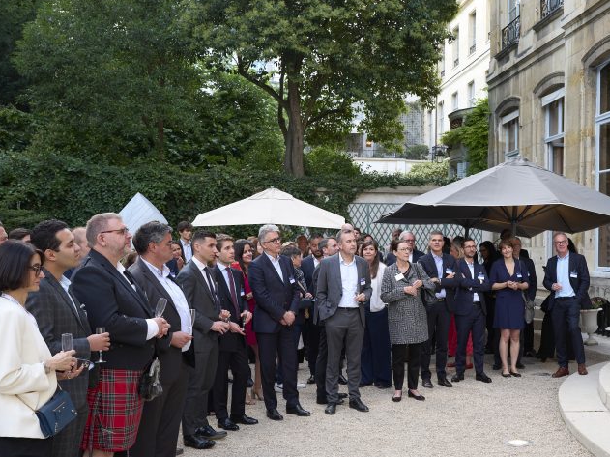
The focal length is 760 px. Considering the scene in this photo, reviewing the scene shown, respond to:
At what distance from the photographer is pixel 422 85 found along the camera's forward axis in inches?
827

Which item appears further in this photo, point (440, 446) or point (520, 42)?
point (520, 42)

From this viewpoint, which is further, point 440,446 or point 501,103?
point 501,103

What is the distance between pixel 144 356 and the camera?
4564 millimetres

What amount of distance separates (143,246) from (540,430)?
13.4ft

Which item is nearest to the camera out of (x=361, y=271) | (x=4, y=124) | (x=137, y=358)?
(x=137, y=358)

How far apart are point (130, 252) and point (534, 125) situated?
38.2 ft

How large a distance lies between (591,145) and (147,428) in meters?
11.2

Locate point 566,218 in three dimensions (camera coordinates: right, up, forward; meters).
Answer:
(3.91, 0.15, 11.18)

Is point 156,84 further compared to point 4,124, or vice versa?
point 4,124

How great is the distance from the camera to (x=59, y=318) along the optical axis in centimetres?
388

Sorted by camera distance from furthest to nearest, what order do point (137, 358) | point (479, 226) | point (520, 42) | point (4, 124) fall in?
point (4, 124) → point (520, 42) → point (479, 226) → point (137, 358)

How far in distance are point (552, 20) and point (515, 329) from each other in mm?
8260

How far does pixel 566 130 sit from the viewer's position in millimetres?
14636

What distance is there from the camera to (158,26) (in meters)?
20.0

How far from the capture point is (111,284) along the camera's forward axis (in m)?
4.49

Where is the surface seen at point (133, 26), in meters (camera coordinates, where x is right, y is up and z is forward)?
(-4.09, 4.87, 19.31)

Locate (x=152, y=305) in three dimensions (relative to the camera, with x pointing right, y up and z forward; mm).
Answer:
(-969, -498, 4986)

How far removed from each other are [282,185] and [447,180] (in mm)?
4686

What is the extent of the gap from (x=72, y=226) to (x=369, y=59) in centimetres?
846

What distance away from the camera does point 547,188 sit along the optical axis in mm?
9153

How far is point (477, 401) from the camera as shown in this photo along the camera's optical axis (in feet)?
27.2

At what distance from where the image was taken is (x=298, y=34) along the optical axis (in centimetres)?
1848
